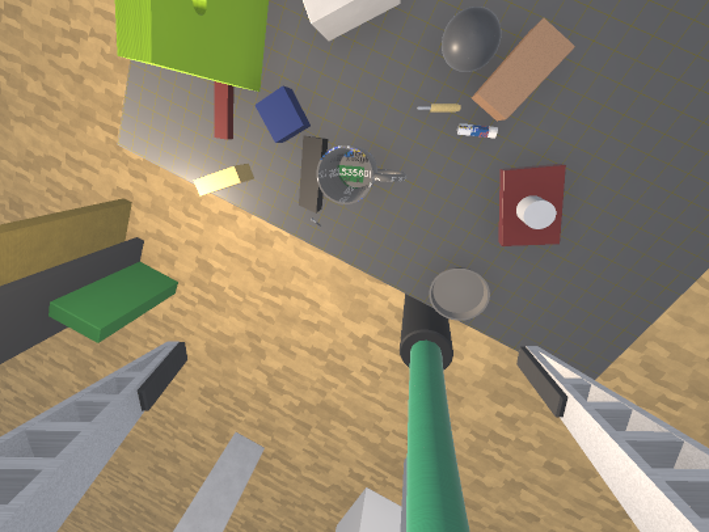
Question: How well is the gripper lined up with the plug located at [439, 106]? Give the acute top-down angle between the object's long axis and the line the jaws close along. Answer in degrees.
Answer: 0

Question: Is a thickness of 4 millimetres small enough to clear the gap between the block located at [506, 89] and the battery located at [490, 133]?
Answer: yes

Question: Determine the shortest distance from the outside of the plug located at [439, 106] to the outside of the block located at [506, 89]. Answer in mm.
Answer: 16

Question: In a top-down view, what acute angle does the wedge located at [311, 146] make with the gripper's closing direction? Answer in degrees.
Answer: 83

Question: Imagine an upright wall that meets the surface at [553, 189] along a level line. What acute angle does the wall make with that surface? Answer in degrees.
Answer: 90

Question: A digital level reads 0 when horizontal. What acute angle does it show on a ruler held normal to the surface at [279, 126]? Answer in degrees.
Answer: 90

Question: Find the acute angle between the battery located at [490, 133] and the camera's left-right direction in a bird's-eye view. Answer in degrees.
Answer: 6

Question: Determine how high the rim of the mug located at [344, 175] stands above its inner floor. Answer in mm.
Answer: 89

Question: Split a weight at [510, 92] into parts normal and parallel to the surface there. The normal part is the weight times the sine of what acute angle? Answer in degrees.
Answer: 90

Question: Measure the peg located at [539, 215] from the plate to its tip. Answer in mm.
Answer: 35

